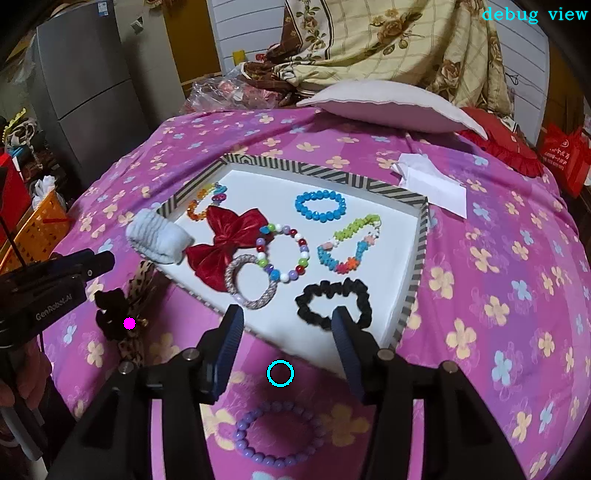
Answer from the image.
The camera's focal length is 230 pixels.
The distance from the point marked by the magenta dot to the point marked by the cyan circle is 6.6 inches.
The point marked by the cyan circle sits 6.9 inches from the camera.
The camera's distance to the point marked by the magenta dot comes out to 7.7 inches.
